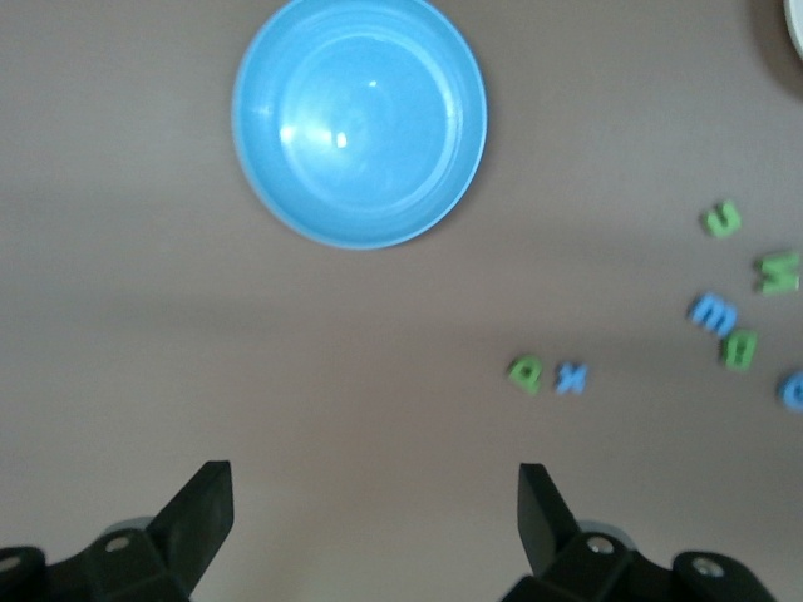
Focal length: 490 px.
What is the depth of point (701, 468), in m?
0.475
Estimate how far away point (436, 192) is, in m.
0.403
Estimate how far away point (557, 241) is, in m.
0.425
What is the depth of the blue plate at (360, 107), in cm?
38.3
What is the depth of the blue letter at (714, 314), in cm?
45.7
